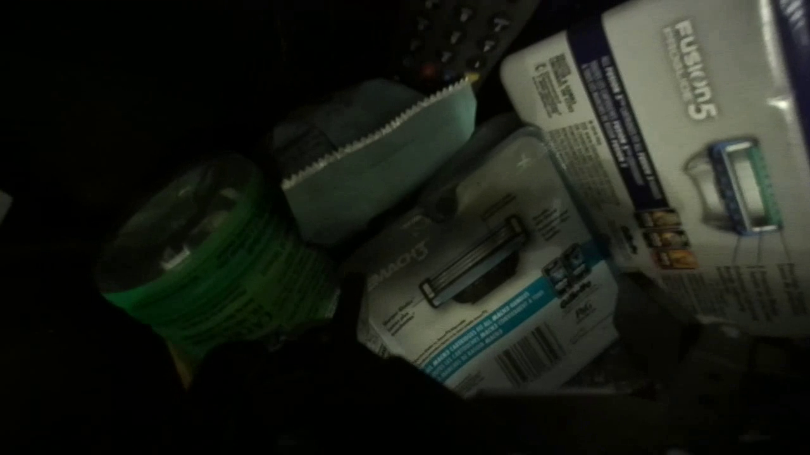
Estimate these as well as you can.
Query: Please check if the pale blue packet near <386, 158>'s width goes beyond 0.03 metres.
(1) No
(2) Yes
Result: 2
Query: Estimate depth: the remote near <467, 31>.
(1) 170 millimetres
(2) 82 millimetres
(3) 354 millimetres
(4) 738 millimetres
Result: 1
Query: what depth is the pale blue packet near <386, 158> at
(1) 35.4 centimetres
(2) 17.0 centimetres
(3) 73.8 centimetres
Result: 2
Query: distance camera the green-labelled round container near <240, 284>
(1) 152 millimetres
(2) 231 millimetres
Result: 1
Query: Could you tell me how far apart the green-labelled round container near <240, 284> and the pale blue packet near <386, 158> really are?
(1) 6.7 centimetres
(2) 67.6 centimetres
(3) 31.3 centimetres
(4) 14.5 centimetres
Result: 1
